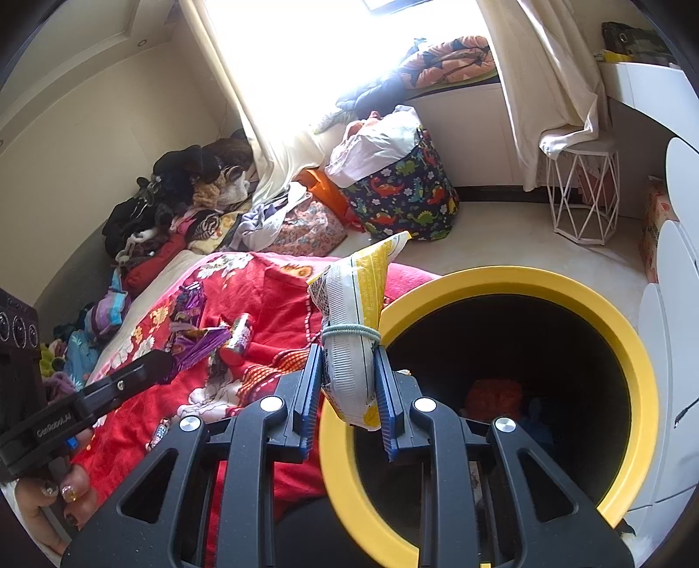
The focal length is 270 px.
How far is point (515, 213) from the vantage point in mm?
1106

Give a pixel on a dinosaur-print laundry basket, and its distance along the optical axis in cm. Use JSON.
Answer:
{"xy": [402, 192], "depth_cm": 107.8}

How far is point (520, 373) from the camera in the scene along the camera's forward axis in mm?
268

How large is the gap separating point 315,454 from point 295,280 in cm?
24.6

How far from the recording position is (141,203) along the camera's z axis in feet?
4.66

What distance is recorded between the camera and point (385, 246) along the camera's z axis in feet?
0.48

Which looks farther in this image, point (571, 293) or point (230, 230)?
point (230, 230)

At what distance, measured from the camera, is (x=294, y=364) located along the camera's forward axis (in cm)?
28.9

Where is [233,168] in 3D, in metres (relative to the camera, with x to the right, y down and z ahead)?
(-0.774, -0.805, 1.574)

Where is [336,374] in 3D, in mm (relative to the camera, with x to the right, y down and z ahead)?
(-5, 36, 107)

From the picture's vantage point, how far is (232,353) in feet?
1.02

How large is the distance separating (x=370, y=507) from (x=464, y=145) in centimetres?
143.2

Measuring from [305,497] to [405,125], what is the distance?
4.018 feet

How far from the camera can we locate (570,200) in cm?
90.9

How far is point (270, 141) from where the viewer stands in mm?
1534

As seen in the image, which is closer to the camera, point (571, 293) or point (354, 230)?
point (571, 293)

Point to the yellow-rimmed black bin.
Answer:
(629, 350)

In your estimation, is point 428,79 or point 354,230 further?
point 354,230

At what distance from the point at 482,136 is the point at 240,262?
3.971 ft

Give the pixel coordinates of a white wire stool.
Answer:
(583, 192)
